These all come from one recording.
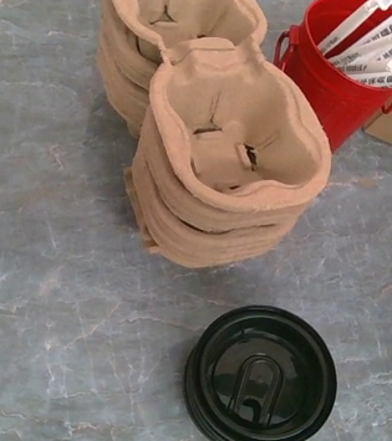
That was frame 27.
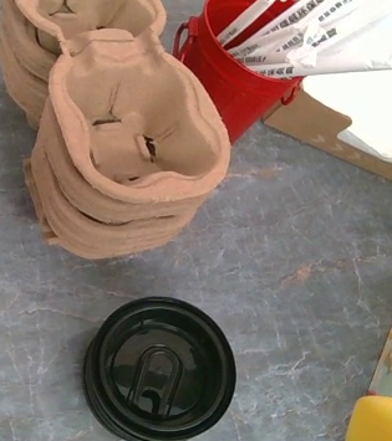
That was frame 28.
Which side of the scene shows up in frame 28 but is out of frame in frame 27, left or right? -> right
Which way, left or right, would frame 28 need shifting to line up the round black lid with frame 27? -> right
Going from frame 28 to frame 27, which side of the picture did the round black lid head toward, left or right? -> right
